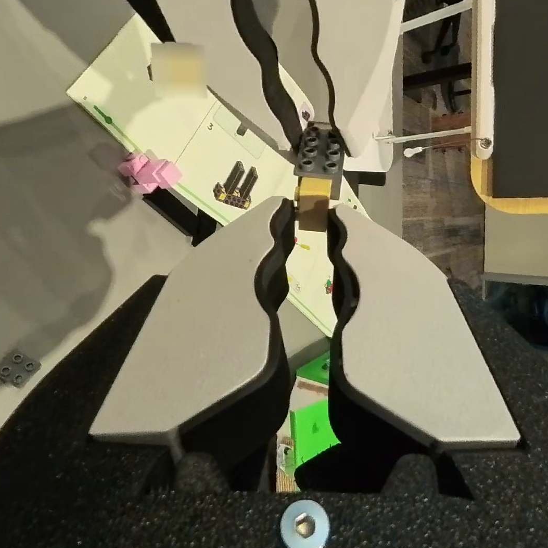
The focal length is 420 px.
Query: Compute the depth of point (373,157) in camera coordinates.
Result: About 56.9 centimeters.
Query: distance from point (521,196) to point (19,339)?
Result: It comes to 46.3 centimeters.
Query: Which of point (216,255) and point (521,196) is at the greater distance from the camera?
Result: The farther one is point (521,196).
Query: How much distance separates the camera from point (19,339)?
Result: Maybe 26.3 centimeters.
Query: What's the distance from my viewpoint to point (403,264)?
Result: Somewhere near 9.7 centimeters.
Query: distance from point (169,168) to point (216,255)?
Result: Close to 19.8 centimeters.
Query: Could you tell me how far apart point (47,260) and point (373,157) really are?
Result: It comes to 43.9 centimeters.
Query: Estimate the distance between the camera and point (169,168).
Result: Somewhere near 28.1 centimeters.
